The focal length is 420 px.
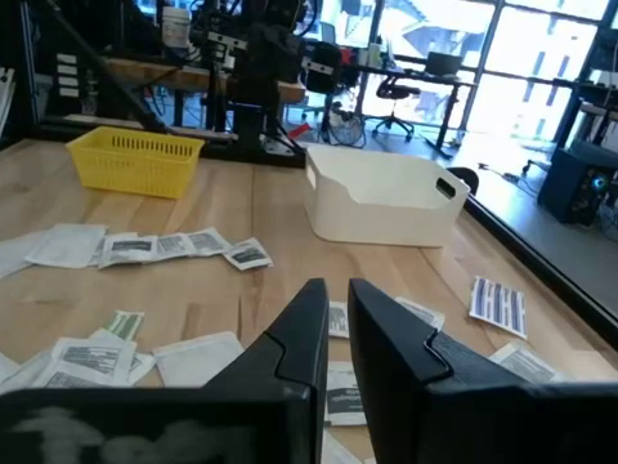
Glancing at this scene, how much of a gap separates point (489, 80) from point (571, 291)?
4.22 meters

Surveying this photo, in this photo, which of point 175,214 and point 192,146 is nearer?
point 175,214

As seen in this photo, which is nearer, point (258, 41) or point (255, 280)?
point (255, 280)

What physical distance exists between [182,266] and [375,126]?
4212mm

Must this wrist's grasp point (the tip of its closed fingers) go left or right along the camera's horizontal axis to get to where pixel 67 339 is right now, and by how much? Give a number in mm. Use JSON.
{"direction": "left", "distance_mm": 185}

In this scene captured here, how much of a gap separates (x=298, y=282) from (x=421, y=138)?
4.17 m

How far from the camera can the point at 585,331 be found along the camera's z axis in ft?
1.38

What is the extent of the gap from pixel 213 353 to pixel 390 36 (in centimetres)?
425.7

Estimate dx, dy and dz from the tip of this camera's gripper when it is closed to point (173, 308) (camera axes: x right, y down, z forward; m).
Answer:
(-0.126, 0.047, 0.248)

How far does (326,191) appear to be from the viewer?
48.7cm

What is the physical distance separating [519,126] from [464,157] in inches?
27.22

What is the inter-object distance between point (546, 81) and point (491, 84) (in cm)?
49.3

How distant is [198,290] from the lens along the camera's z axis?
385mm

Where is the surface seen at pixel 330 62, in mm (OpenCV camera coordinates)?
(29, -232, 574)

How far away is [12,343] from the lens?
294 millimetres

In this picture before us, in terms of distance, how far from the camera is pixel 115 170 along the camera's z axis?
1.720 ft

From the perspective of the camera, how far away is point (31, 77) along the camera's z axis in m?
0.64

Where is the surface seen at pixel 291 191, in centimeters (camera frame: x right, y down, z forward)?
(-2.7, -6.2, 64.8)

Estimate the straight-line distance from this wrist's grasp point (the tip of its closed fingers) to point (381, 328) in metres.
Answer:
0.03

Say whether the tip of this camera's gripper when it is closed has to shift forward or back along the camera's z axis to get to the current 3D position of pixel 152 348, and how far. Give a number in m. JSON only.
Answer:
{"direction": "forward", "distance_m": 0.203}

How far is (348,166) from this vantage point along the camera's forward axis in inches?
23.82

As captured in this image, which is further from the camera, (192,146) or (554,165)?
(554,165)

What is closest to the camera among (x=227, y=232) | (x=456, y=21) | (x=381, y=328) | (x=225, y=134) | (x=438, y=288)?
(x=381, y=328)

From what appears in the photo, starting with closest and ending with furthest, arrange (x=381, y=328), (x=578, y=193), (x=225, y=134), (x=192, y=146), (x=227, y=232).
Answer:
1. (x=381, y=328)
2. (x=227, y=232)
3. (x=192, y=146)
4. (x=225, y=134)
5. (x=578, y=193)

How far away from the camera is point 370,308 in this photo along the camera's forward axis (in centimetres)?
8.7

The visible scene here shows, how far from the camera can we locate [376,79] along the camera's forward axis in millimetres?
4073

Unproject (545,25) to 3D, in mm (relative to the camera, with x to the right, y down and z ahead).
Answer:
(2201, -1925, 3888)
